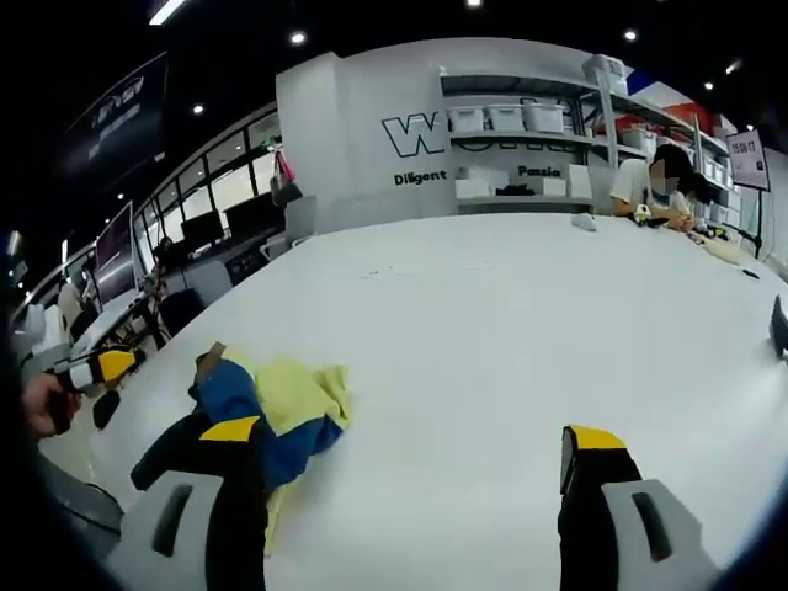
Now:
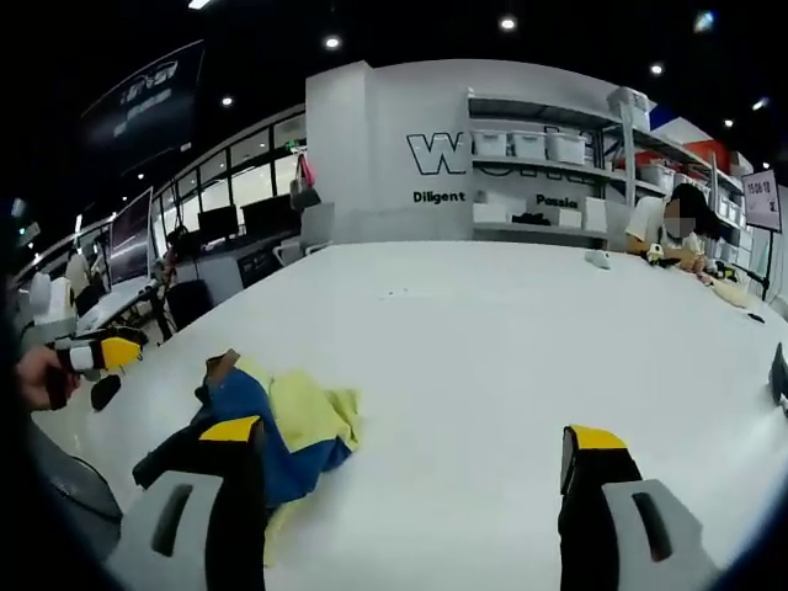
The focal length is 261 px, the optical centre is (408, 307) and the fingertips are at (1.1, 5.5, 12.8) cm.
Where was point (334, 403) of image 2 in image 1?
[322, 383]
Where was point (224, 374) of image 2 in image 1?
[210, 366]
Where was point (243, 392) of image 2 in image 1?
[229, 381]
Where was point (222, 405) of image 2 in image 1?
[210, 396]
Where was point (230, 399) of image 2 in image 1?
[218, 389]
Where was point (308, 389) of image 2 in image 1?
[295, 372]
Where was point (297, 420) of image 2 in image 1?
[284, 403]
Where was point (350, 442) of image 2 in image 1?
[340, 420]
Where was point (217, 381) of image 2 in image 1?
[204, 373]
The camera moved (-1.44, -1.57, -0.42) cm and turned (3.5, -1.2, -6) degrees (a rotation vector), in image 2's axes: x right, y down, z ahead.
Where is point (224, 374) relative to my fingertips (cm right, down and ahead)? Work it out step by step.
Same point in image 1: (210, 366)
Lens distortion: too large to triangulate
Depth by eye ≈ 19.8 cm
Right of the camera ≈ -17.8 cm
Down from the camera ≈ 6.5 cm
Offset = (right, down, depth) - fingertips = (-17.8, 6.5, 19.8) - (1.1, 5.5, 12.8) = (-18.9, 1.0, 7.0) cm
Would closing now pinch that exact spot? no
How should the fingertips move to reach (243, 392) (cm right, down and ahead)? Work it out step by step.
Same point in image 1: (229, 381)
Lens distortion: too large to triangulate
Depth by eye ≈ 17.4 cm
Right of the camera ≈ -13.6 cm
Down from the camera ≈ 7.0 cm
Offset = (right, down, depth) - fingertips = (-13.6, 7.0, 17.4) - (1.1, 5.5, 12.8) = (-14.7, 1.5, 4.6) cm
Would closing now pinch that exact spot? no
